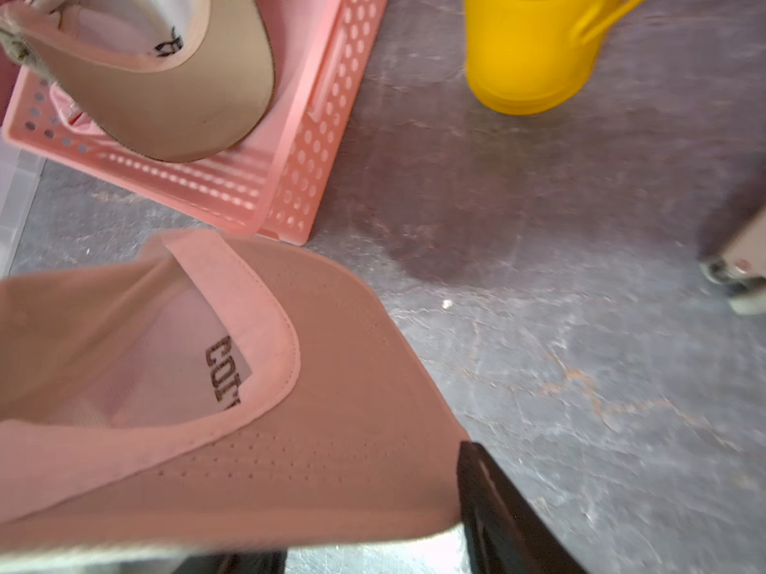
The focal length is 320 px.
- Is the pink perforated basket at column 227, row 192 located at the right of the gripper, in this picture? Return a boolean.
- False
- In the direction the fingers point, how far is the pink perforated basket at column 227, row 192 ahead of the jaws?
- About 26.4 centimeters.
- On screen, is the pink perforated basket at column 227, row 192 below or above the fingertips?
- Above.
